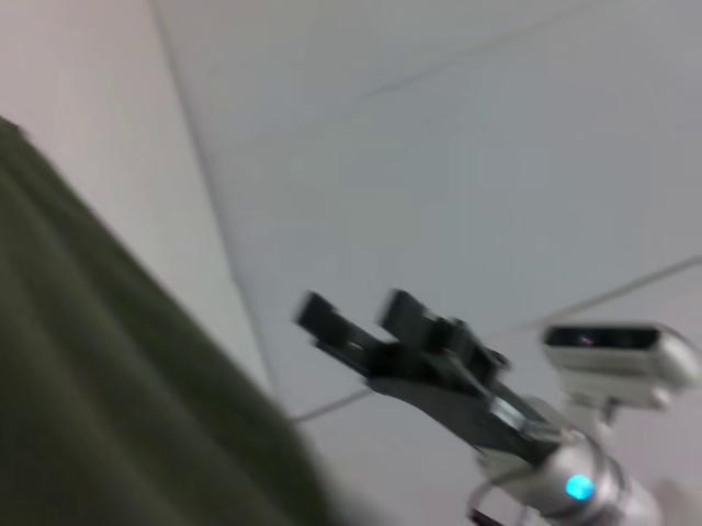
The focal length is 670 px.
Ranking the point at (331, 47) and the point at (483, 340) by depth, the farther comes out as the point at (331, 47).
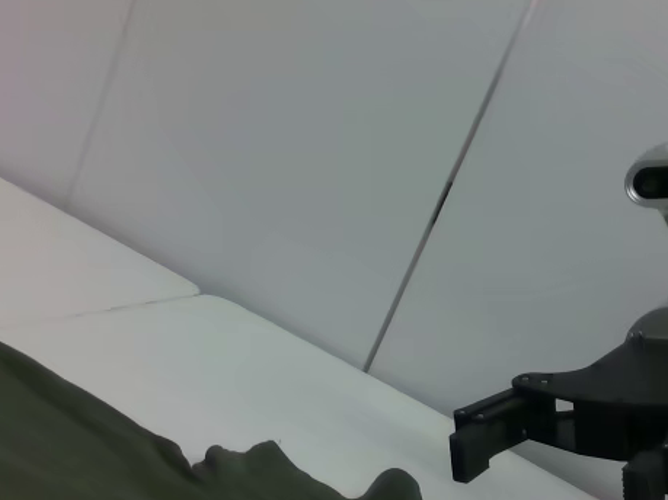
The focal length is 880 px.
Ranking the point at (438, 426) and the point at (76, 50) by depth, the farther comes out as the point at (76, 50).
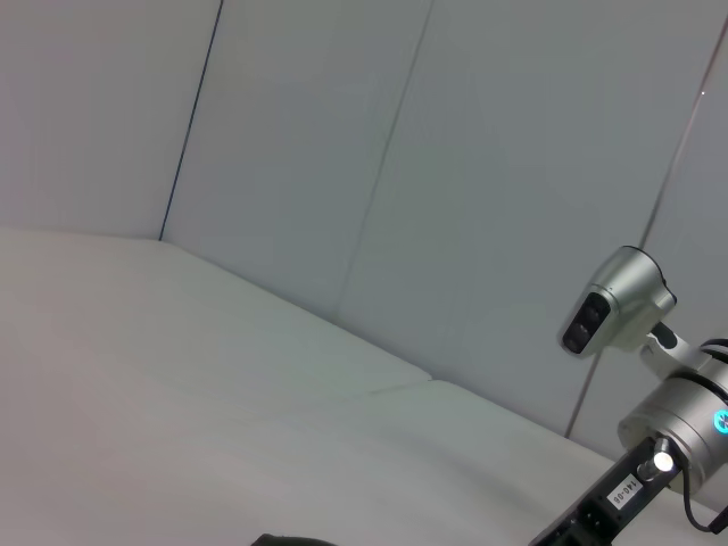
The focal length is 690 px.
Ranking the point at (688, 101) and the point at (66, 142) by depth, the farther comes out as the point at (66, 142).
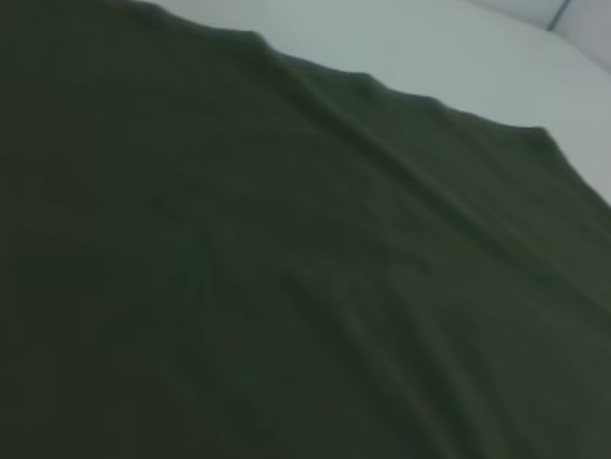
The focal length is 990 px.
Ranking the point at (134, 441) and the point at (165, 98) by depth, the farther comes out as the point at (165, 98).
